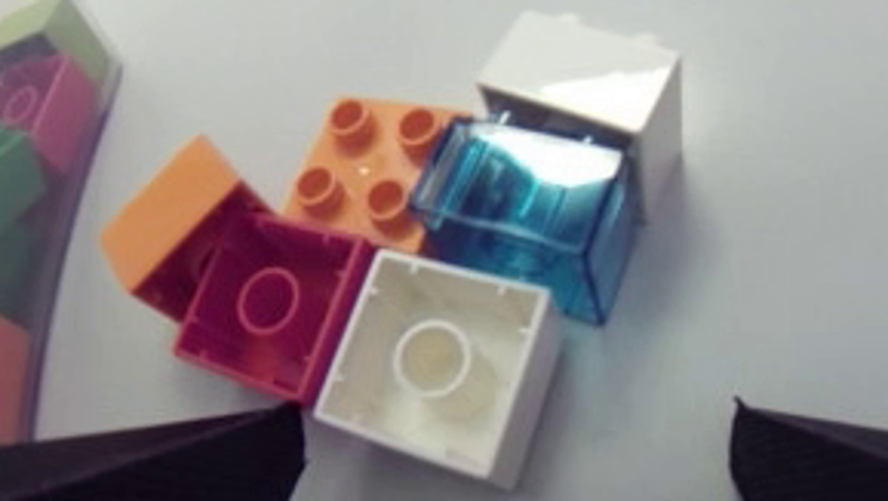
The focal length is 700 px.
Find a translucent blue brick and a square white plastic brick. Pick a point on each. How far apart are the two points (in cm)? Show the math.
Translucent blue brick: at (526, 198), depth ≈ 11.1 cm
Square white plastic brick: at (437, 382), depth ≈ 11.0 cm
Gap across the image ≈ 3.3 cm
Depth gap = 11.1 − 11.0 = 0.1 cm
Distance = √(gap across the image² + depth gap²) = √(3.3² + 0.1²) = 3.3 cm
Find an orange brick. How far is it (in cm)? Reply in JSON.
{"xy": [376, 139], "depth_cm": 13.6}
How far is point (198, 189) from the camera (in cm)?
12.4
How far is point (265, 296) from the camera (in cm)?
12.5
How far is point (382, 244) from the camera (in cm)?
12.5
